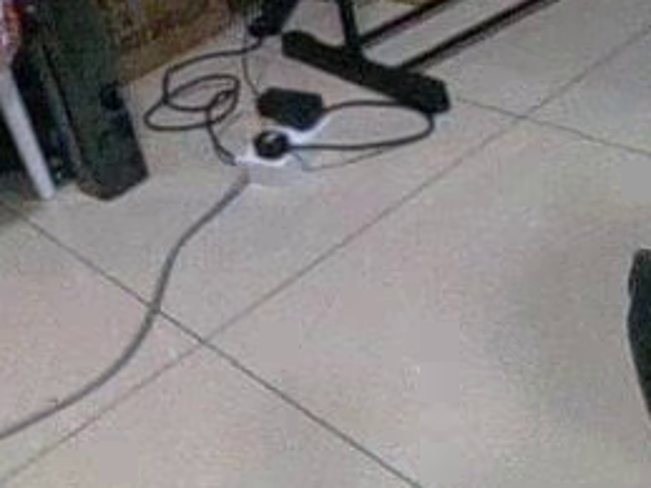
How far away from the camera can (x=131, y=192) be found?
1387 millimetres

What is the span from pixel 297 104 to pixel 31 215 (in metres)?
0.396

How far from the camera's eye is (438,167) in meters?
1.287

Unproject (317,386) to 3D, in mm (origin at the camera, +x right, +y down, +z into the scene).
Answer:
(-8, 139, 1025)

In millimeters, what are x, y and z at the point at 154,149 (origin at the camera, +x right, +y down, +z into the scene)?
(-246, -136, 1463)

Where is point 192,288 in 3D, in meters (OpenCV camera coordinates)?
(-0.155, 0.050, 1.188)

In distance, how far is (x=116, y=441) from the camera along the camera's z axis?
1.014 meters

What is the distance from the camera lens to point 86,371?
3.632ft

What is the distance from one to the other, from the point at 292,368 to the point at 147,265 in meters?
0.284

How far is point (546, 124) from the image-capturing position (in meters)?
1.318

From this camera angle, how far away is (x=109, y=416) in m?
1.044

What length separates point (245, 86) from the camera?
156.5cm

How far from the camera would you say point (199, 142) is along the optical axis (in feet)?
4.784

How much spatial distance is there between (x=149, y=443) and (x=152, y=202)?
0.430 meters

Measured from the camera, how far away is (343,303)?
1118 millimetres

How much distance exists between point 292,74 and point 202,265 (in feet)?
1.501
